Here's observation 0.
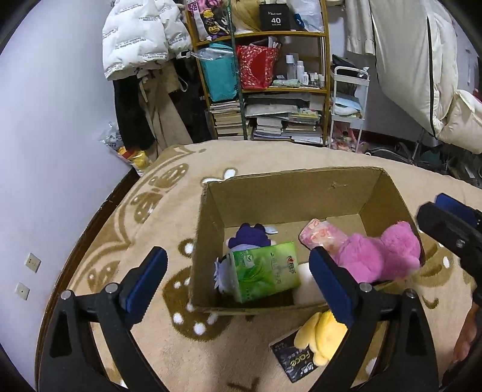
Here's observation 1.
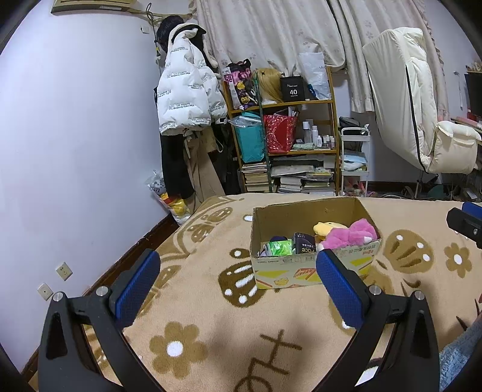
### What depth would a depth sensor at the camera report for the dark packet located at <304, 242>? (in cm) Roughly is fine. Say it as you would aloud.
Thirty-two centimetres.

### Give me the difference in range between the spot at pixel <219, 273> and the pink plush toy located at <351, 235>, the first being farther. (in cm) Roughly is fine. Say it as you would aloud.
Thirteen centimetres.

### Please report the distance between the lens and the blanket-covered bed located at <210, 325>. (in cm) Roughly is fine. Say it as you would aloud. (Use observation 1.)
Twenty-eight centimetres.

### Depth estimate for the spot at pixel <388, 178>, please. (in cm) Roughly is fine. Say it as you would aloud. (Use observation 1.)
One hundred eighteen centimetres.

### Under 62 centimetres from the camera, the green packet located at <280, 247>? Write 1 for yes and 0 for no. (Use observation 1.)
1

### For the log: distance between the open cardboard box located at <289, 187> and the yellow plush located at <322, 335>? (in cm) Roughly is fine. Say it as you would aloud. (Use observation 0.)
Eighteen centimetres.

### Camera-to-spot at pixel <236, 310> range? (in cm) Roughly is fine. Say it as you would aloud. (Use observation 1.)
Thirty-one centimetres.

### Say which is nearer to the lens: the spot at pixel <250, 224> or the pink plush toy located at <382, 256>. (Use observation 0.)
The pink plush toy located at <382, 256>.

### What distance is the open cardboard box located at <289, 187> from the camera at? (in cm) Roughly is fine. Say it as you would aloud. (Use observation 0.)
Twenty-three centimetres.

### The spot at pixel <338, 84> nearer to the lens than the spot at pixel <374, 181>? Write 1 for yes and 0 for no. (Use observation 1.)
1

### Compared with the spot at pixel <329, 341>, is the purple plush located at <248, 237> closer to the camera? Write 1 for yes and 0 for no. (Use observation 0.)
0

